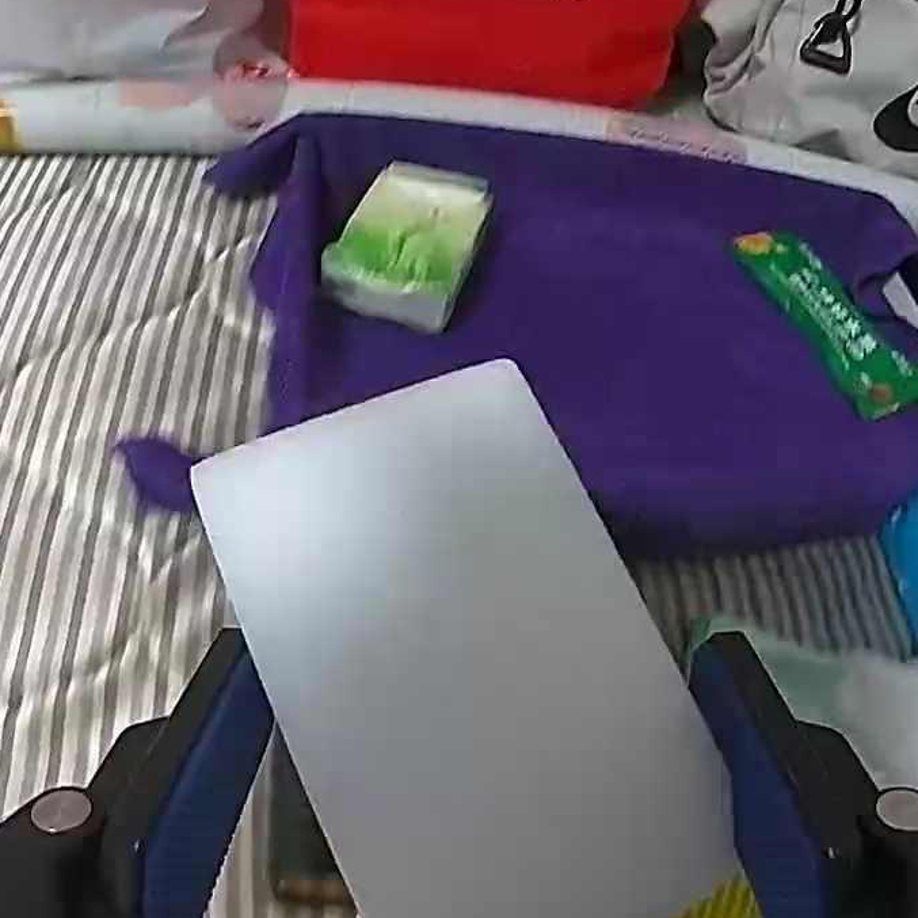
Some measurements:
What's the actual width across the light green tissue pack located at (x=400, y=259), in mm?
Around 54 mm across.
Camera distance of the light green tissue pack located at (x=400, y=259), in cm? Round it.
32 cm or so.
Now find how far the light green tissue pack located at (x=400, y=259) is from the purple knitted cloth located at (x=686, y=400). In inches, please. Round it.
They're about 5 in apart.
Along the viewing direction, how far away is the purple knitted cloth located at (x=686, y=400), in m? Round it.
Maybe 0.34 m.
